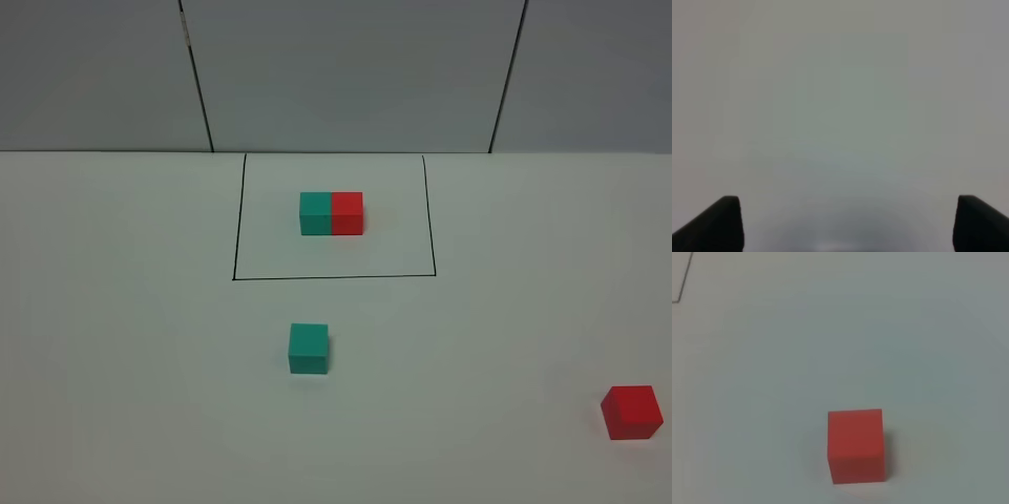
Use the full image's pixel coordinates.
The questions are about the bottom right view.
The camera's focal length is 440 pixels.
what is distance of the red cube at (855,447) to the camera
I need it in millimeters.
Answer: 325 mm
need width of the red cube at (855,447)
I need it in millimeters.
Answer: 42 mm
